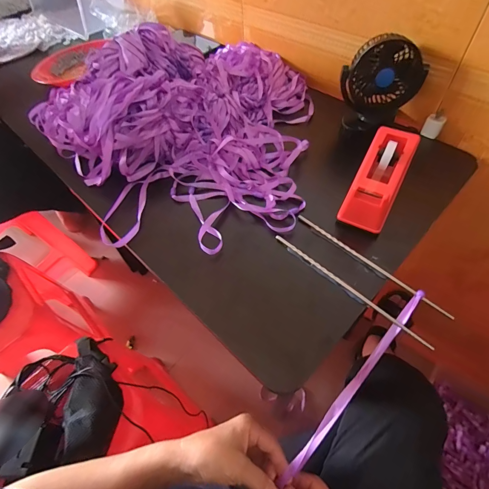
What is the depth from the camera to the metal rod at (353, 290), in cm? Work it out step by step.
Edges: (275, 237), (434, 348)
Real span across the view ≈ 23.9 cm
Span in the image = √((434 - 275)² + (348 - 237)²) = 194 px
Focal length ≈ 310 px
Distance = focal length × real span / span in the image = 310 × 23.9 / 194 = 38.2 cm
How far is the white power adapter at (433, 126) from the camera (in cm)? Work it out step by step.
Edges: (441, 114), (428, 138)
Real span across the view ≈ 4.7 cm
Span in the image = √((441 - 428)² + (138 - 114)²) = 27 px
Distance = focal length × real span / span in the image = 310 × 4.7 / 27 = 54.0 cm
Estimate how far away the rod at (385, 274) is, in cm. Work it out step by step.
Edges: (298, 217), (453, 319)
Real span across the view ≈ 24.0 cm
Span in the image = √((453 - 298)² + (319 - 217)²) = 186 px
Distance = focal length × real span / span in the image = 310 × 24.0 / 186 = 40.0 cm
